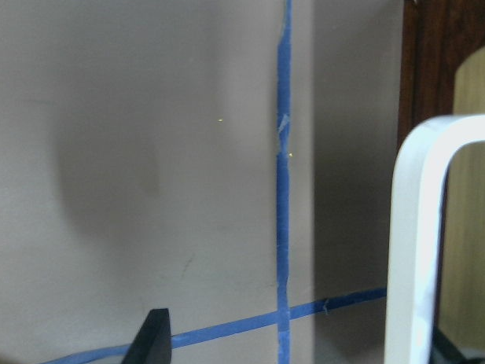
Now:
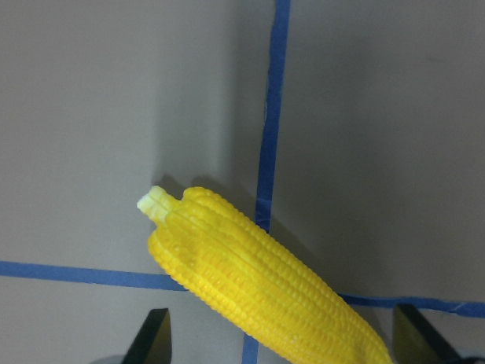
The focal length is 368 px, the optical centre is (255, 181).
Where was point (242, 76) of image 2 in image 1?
out of view
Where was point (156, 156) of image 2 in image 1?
out of view
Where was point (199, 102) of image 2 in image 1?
out of view
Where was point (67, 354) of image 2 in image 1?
out of view
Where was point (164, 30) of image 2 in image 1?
out of view
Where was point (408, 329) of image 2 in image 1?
on the gripper
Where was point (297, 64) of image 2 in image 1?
out of view
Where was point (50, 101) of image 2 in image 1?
out of view
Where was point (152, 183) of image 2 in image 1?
out of view
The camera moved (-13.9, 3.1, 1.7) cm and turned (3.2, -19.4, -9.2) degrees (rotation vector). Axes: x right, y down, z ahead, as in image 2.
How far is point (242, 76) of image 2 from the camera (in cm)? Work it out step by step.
Match in image 1: out of view, so can't triangulate
Estimated depth ≈ 22.6 cm
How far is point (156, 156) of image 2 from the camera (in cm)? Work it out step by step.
Match in image 1: out of view, so can't triangulate
Estimated depth ≈ 23.4 cm
